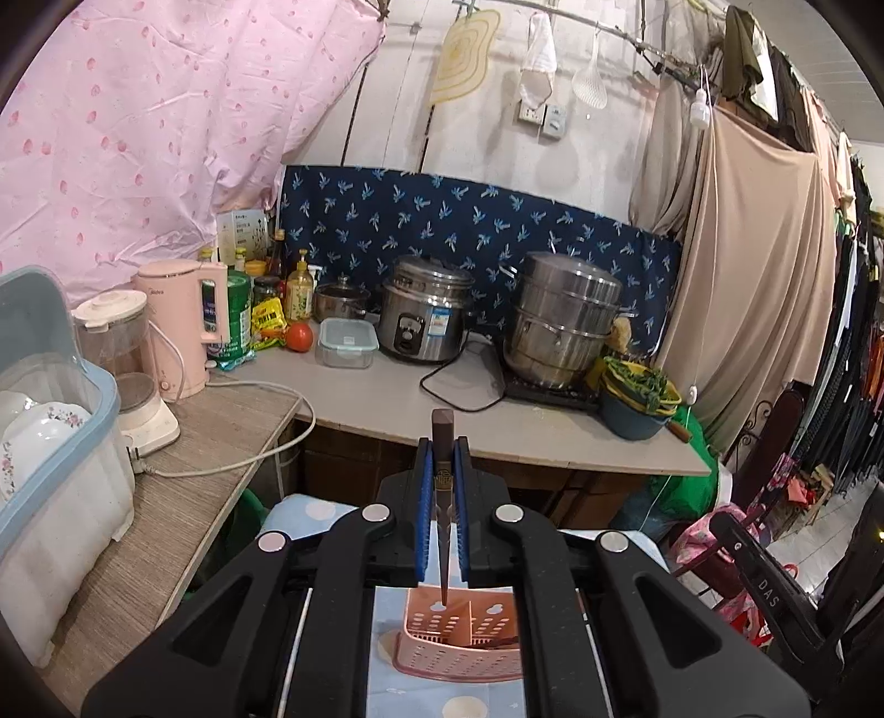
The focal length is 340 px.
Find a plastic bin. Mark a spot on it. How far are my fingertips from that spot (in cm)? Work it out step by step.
Where the fingertips would meet: pixel (442, 447), depth ~ 13.1 cm
Plastic bin: pixel (348, 342), depth ~ 81.2 cm
Forward = object depth - fingertip depth = 81.2 - 13.1 = 68.1 cm
Right of the fingertips ~ -23.2 cm
Down from the fingertips ~ -7.3 cm
Distance = sqrt(forward**2 + right**2 + down**2) = sqrt(68.1**2 + (-23.2)**2 + (-7.3)**2) = 72.3 cm
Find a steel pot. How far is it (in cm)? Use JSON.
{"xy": [342, 300], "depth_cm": 99.3}
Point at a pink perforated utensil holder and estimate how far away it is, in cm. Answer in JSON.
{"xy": [437, 644], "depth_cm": 20.6}
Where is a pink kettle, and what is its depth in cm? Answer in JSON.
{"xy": [170, 283], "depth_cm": 42.5}
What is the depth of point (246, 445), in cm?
46.5
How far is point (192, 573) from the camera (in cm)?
25.5
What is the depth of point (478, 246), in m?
1.063
